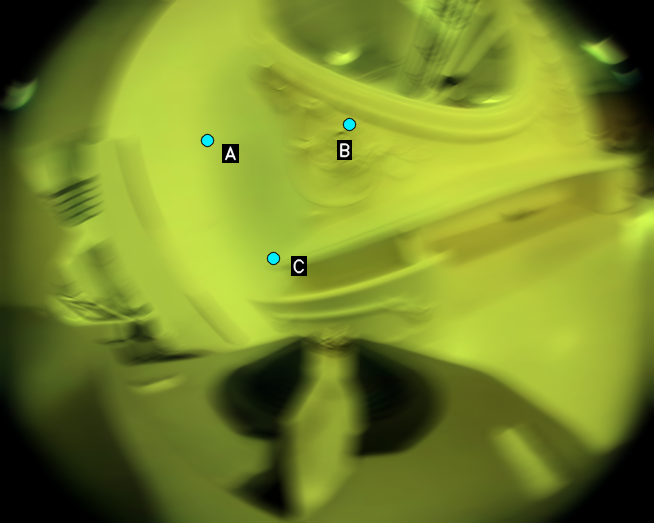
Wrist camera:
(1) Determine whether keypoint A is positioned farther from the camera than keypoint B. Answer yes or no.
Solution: Yes.
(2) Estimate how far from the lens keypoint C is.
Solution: I'd say 41cm.
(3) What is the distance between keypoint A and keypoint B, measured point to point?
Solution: It's about 38cm.
